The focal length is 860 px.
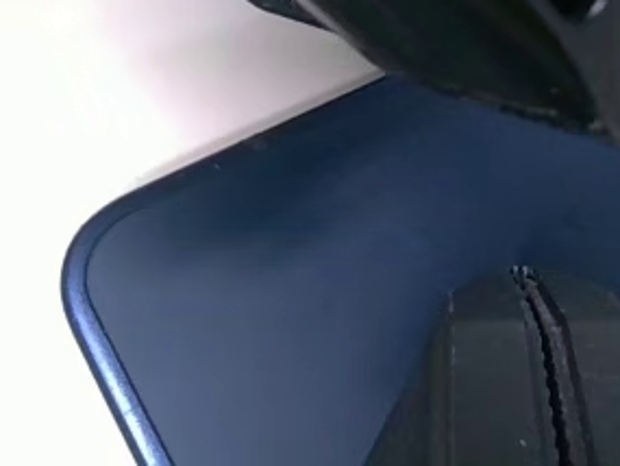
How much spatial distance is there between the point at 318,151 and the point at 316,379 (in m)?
0.031

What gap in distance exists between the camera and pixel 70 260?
0.110 m

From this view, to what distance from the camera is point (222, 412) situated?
0.102 metres

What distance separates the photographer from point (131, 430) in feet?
0.342

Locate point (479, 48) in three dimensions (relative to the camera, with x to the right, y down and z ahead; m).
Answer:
(0.012, -0.013, 0.062)

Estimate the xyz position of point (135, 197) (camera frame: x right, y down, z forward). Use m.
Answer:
(-0.022, -0.005, 0.115)

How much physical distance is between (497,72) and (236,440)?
5.6cm

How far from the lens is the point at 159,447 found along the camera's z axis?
10.2cm

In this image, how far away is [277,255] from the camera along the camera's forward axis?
0.109 m

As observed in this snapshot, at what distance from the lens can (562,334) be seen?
7.3 centimetres

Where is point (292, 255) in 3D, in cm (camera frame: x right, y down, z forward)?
(-0.2, 0.3, 10.9)

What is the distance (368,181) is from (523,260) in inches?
0.89

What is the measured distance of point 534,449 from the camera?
0.202 ft

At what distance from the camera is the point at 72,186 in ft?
0.454

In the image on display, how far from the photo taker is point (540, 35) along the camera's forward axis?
0.059m
